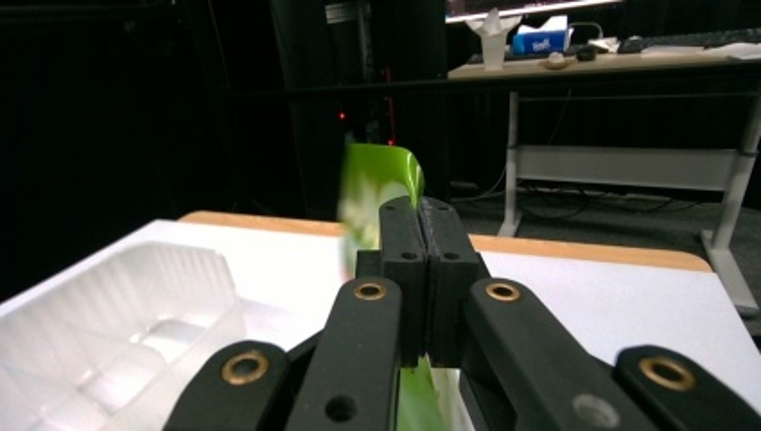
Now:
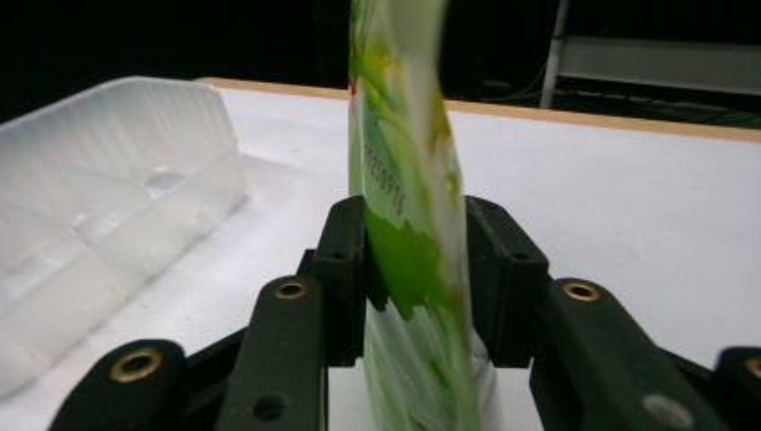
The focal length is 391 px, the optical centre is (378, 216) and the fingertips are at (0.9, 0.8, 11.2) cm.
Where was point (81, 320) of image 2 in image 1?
out of view
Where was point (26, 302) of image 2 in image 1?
out of view
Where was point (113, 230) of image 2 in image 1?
[133, 399]
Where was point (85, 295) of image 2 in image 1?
out of view
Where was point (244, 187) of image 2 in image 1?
[244, 332]
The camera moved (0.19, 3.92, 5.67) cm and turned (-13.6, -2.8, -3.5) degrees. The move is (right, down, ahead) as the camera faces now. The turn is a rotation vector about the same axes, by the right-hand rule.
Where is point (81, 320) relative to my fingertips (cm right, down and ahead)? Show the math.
In image 1: out of view, so can't triangulate
Depth ≈ 23.0 cm
Right of the camera ≈ -17.7 cm
Down from the camera ≈ 6.2 cm
Offset = (right, down, depth) − fingertips = (-17.7, 6.2, 23.0) − (0.9, 0.8, 11.2) = (-18.6, 5.4, 11.8) cm
Is that point where the fingertips would close? no
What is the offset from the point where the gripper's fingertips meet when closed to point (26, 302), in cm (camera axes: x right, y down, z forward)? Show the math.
In image 1: out of view, so can't triangulate
Depth ≈ 20.0 cm
Right of the camera ≈ -18.2 cm
Down from the camera ≈ 4.4 cm
Offset = (right, down, depth) − fingertips = (-18.2, 4.4, 20.0) − (0.9, 0.8, 11.2) = (-19.1, 3.6, 8.8) cm
Is that point where the fingertips would close? no
